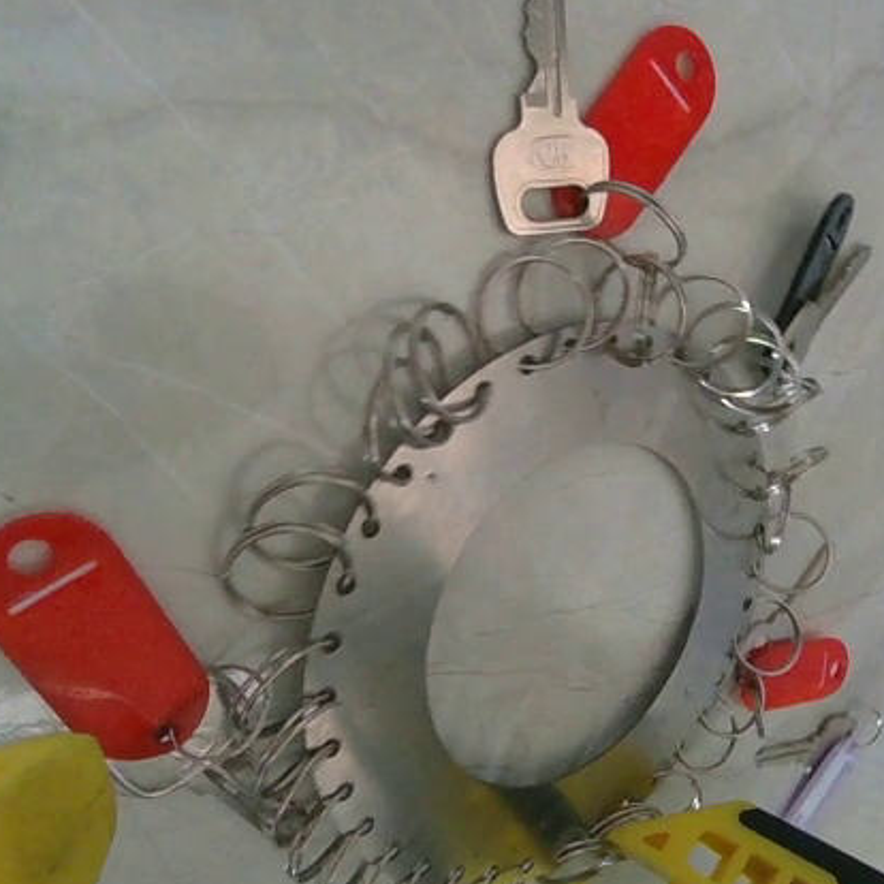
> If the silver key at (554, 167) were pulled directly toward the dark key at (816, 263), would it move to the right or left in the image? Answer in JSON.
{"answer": "right"}
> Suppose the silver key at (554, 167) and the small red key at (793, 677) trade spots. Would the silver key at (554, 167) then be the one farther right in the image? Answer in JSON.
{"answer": "yes"}
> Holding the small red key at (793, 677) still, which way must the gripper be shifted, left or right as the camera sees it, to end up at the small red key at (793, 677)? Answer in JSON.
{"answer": "right"}
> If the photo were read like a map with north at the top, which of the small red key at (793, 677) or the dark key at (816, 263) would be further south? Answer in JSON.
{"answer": "the small red key"}
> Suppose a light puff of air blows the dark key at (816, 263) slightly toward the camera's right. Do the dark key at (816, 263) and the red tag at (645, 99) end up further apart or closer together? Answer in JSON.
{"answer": "further apart"}
